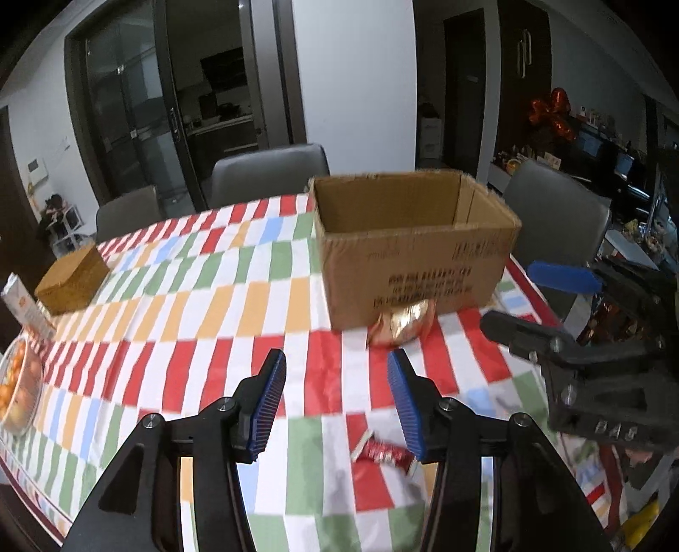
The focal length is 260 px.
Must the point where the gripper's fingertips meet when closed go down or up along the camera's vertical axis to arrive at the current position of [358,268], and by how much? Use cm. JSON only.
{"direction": "up", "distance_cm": 5.5}

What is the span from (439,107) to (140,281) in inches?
146.05

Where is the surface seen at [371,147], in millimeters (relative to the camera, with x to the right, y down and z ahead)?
(190, -767, 1257)

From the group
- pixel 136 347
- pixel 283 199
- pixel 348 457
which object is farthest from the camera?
pixel 283 199

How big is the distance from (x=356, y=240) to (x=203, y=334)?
0.268 metres

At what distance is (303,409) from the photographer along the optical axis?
26.4cm

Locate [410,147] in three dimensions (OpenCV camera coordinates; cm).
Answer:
(41.3, -78.6, 126.3)

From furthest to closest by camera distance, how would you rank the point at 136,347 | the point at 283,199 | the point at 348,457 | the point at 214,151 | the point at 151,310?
the point at 214,151
the point at 283,199
the point at 151,310
the point at 136,347
the point at 348,457

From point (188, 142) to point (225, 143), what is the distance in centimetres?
190.7

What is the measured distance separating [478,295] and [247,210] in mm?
561

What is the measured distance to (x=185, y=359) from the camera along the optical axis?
315mm

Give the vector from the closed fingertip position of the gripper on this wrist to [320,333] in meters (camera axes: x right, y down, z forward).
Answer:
(-0.021, 0.023, 0.208)

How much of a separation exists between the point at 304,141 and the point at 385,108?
46.4 cm

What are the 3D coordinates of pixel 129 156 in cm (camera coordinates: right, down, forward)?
(-137.9, -88.0, 115.8)

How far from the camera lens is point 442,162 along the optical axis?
2999 mm

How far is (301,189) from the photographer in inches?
29.18

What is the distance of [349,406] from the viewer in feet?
0.867

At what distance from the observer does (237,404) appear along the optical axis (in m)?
0.073

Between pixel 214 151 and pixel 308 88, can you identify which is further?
pixel 214 151

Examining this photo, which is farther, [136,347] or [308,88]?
[308,88]

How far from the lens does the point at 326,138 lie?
1209 millimetres

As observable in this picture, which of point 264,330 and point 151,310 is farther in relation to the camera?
point 151,310

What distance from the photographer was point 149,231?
24.86 inches

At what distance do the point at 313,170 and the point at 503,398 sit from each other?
735 mm

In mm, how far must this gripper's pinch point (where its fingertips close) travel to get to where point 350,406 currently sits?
164

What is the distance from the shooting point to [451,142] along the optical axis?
2.739m

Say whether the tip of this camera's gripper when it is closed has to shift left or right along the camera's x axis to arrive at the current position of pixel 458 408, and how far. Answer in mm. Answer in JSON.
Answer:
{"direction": "right", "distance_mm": 40}
